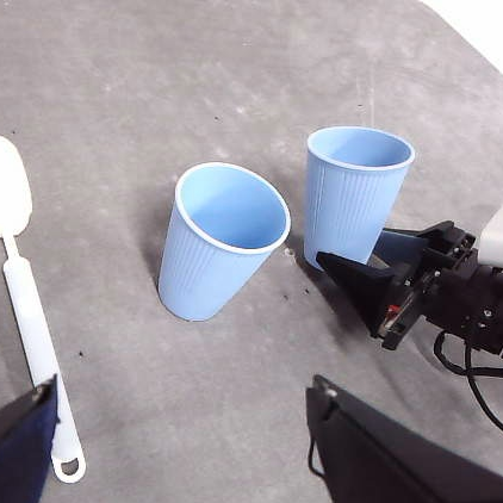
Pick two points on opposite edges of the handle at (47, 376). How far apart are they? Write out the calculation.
Real span: about 16.8 cm
Endpoints: (16, 255), (74, 482)
Span in pixels = sqrt((74 - 16)^2 + (482 - 255)^2) = 234 px
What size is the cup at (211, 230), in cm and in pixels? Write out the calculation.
Real span: about 11.8 cm
Endpoints: (159, 289), (260, 177)
Span in pixels = sqrt((260 - 159)^2 + (289 - 177)^2) = 151 px
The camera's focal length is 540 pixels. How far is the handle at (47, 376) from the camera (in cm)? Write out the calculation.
Distance = focal length * real span / span in pixels = 540 * 16.8 / 234 = 38.8 cm
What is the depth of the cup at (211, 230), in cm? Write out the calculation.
Distance = focal length * real span / span in pixels = 540 * 11.8 / 151 = 42.2 cm
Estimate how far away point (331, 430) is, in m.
0.114
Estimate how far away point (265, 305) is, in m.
0.475
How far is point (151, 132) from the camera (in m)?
0.578
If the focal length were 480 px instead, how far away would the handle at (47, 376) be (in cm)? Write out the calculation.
Distance = focal length * real span / span in pixels = 480 * 16.8 / 234 = 34.5 cm
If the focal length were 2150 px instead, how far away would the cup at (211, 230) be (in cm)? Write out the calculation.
Distance = focal length * real span / span in pixels = 2150 * 11.8 / 151 = 168.0 cm
